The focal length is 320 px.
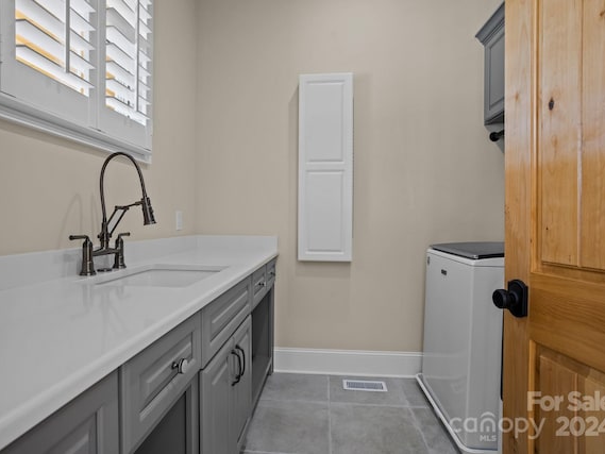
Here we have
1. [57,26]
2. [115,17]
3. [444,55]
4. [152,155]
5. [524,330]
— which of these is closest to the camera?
[524,330]

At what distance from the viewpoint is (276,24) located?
227 centimetres

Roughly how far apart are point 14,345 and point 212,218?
1836 mm

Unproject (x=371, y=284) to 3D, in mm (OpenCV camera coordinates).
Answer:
(489, 408, 2258)

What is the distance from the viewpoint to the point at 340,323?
2279mm

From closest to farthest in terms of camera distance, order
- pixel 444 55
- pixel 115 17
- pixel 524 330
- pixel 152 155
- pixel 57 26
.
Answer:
pixel 524 330 < pixel 57 26 < pixel 115 17 < pixel 152 155 < pixel 444 55

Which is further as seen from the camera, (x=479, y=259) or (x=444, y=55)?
(x=444, y=55)

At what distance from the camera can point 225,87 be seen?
7.58ft

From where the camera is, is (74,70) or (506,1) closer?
(506,1)

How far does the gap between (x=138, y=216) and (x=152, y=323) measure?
1.14m

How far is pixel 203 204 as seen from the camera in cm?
235

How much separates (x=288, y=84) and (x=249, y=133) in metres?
0.45

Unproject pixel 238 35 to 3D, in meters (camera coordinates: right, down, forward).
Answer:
(-0.47, -1.39, 2.29)

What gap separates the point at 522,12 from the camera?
0.82 metres

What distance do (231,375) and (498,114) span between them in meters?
2.05

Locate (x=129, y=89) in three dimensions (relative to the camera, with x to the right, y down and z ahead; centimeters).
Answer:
(-81, -64, 147)

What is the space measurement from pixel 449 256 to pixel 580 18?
1.26 metres

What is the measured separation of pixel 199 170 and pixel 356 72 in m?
1.33

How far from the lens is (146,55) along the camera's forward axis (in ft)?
5.33

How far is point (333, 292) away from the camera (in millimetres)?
2280

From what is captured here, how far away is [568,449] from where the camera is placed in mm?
687

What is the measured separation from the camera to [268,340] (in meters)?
2.15

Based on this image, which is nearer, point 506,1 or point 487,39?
point 506,1
